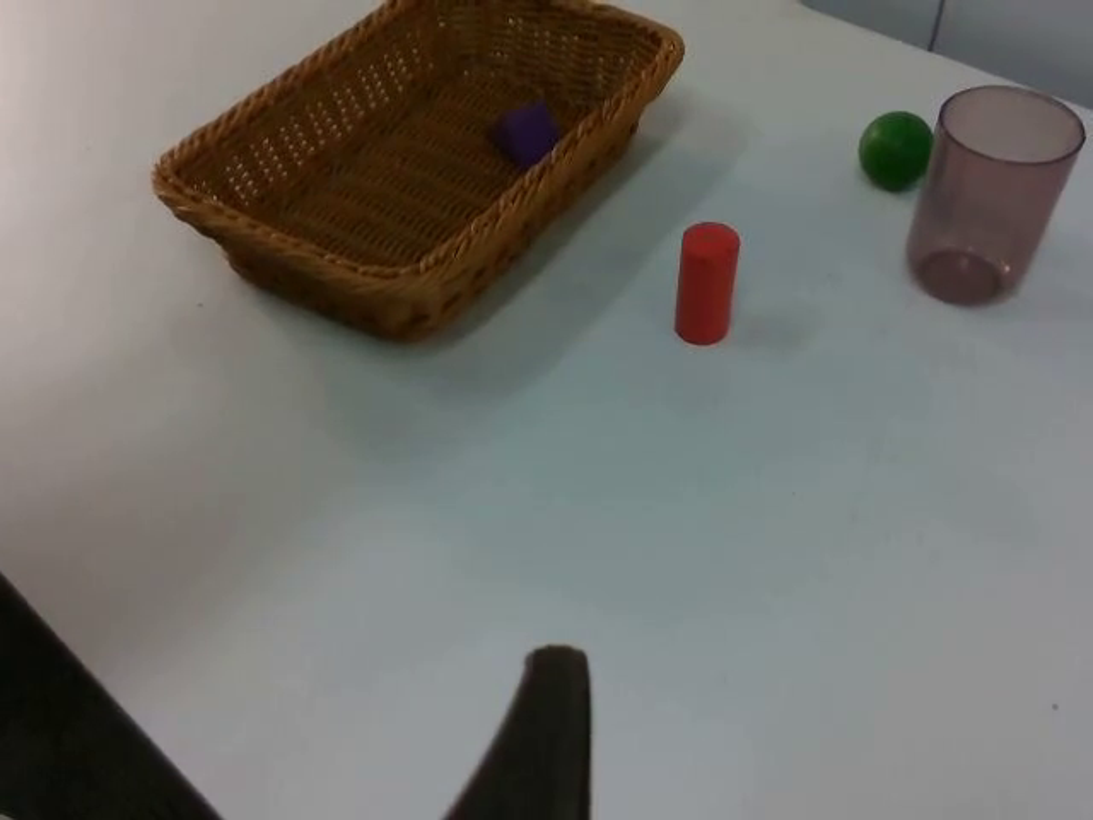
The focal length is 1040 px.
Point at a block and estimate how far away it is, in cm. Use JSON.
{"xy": [526, 130], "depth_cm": 64.4}
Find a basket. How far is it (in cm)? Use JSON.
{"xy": [308, 263], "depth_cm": 51.4}
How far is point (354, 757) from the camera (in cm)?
41.4
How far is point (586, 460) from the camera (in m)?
0.511
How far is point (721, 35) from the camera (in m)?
0.779
